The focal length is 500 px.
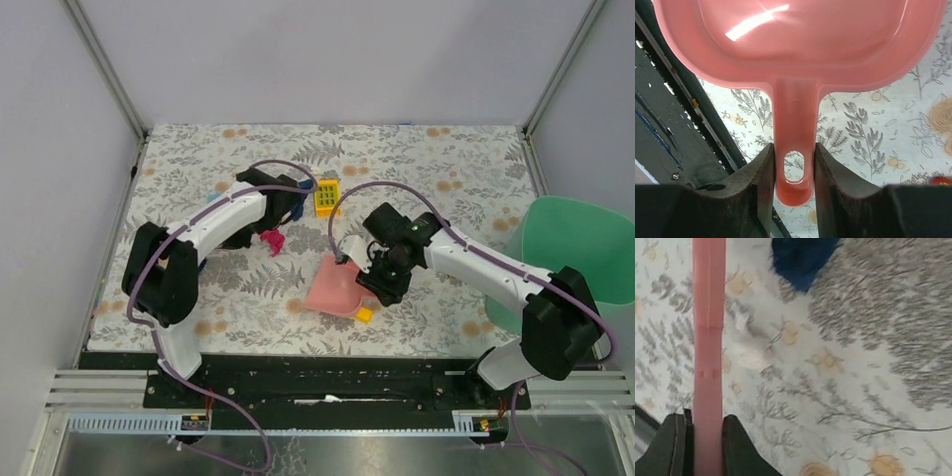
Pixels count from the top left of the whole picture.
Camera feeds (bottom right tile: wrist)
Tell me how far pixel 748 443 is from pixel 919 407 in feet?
0.540

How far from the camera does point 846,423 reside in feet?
0.973

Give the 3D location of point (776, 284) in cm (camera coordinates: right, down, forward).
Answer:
(-1.1, -4.2, 29.3)

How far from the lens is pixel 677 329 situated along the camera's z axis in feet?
1.228

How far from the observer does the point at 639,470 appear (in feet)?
0.306

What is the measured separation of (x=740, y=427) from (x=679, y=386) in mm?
284

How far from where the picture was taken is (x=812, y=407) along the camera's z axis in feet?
1.016

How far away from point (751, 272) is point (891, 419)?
11.8 cm

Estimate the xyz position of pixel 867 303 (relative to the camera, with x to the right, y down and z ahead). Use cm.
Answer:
(3.6, -2.6, 26.0)

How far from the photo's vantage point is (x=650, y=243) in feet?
1.177

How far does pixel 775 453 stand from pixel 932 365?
5.55 inches

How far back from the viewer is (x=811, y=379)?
0.302 meters

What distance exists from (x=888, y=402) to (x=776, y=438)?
0.319 ft

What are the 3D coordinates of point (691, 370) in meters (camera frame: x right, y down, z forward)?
(-0.080, 0.010, 0.381)

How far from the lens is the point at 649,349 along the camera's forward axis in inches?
16.13

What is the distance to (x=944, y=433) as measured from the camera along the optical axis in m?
0.258

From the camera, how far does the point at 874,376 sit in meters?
0.273
